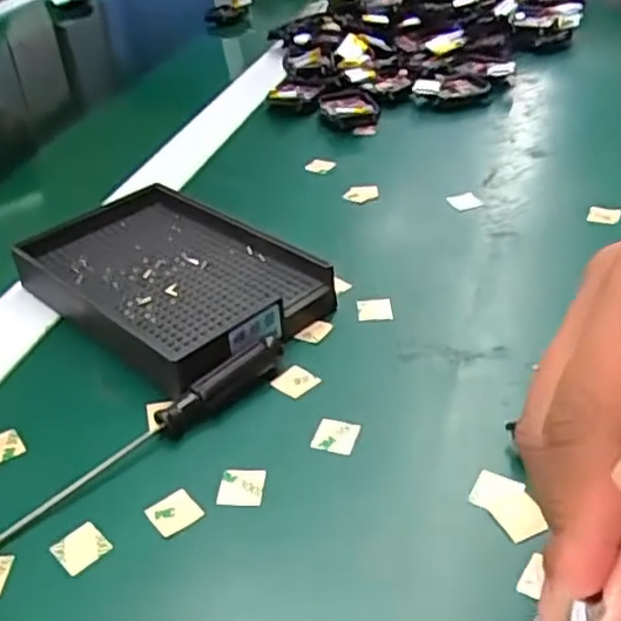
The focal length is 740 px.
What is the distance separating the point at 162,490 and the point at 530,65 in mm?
474

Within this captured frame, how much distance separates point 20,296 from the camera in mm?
369

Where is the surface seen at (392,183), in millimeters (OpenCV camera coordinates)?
(48, -74, 437)

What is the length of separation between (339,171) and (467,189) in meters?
0.081

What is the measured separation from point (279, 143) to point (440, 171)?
11.6 centimetres

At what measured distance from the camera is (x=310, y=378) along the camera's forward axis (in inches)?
11.88

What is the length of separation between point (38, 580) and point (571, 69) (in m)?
0.531

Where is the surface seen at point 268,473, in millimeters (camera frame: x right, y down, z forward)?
(-15, 58, 263)

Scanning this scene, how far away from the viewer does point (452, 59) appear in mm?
582

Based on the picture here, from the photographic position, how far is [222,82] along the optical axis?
898 millimetres

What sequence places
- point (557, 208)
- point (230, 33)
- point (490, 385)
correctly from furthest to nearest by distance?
point (230, 33), point (557, 208), point (490, 385)

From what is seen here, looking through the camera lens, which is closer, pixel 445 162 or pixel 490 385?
pixel 490 385

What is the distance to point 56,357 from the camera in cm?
32.4

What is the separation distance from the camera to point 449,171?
1.445 ft

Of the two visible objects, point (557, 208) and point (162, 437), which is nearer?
point (162, 437)

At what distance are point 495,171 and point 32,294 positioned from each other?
0.882ft

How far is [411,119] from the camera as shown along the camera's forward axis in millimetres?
512

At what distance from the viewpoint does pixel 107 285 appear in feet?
1.133

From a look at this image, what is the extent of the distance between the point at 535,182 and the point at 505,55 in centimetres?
21.5

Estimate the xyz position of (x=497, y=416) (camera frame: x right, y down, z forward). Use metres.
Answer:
(0.071, 0.040, 0.283)

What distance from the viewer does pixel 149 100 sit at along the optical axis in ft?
3.103

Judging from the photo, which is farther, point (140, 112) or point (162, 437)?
point (140, 112)

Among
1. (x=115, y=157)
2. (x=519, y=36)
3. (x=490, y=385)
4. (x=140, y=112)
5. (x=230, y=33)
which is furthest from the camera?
(x=115, y=157)
